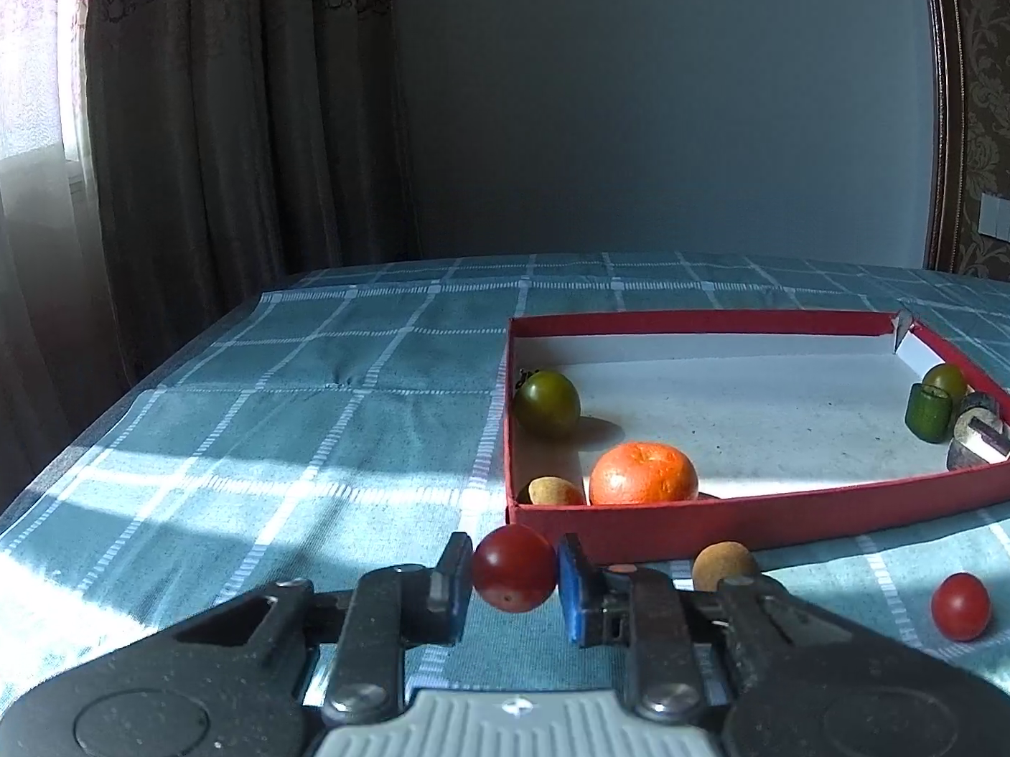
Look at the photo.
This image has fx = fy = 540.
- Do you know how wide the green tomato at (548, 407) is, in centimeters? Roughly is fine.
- Maybe 3 centimeters.
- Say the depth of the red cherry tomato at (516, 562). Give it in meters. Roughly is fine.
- Its depth is about 0.12 meters.
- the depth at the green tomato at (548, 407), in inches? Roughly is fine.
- Close to 10 inches.
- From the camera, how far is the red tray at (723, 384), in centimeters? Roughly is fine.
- Approximately 32 centimeters.
